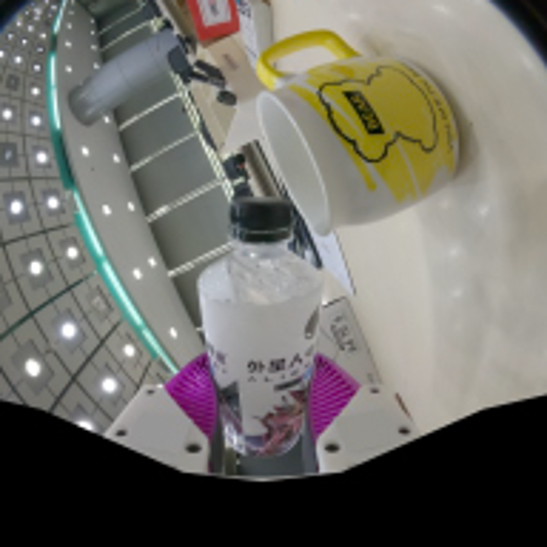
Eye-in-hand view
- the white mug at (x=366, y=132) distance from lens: 7.6 centimeters.
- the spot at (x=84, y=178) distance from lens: 295.0 centimeters.
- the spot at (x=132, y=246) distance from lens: 404.5 centimeters.
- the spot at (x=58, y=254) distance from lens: 203.4 centimeters.
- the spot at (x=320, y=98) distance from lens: 7.5 centimeters.
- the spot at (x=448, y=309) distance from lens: 16.7 centimeters.
